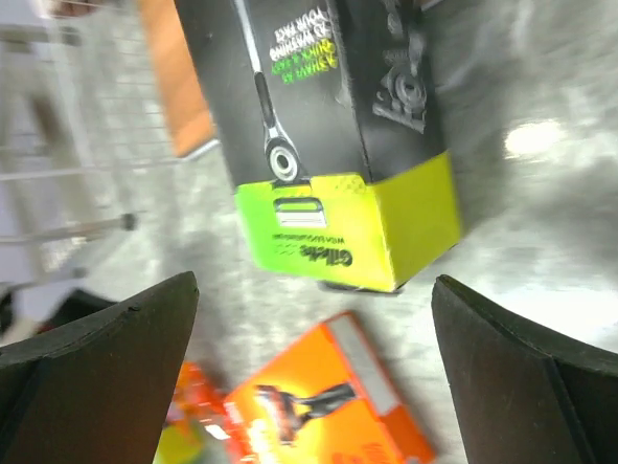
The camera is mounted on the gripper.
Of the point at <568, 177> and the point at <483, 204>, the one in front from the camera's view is the point at <568, 177>.
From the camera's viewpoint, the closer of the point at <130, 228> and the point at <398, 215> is the point at <398, 215>.
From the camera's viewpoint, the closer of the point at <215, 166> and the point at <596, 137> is the point at <596, 137>.
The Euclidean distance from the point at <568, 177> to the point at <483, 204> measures 0.036 metres.
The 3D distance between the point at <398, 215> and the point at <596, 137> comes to 0.076 metres.
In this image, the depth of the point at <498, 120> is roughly 0.168 metres.
